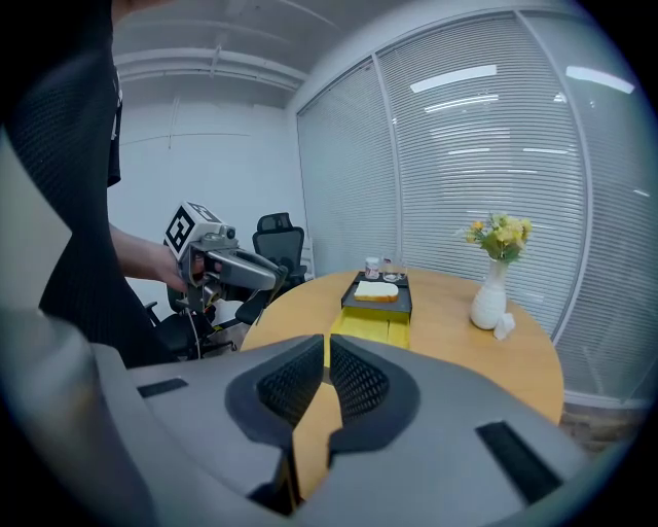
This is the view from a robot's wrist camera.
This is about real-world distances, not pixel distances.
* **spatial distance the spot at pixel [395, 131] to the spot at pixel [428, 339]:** 116.3cm
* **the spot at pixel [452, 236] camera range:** 74.3cm
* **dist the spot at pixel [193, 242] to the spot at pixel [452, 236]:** 105.8cm
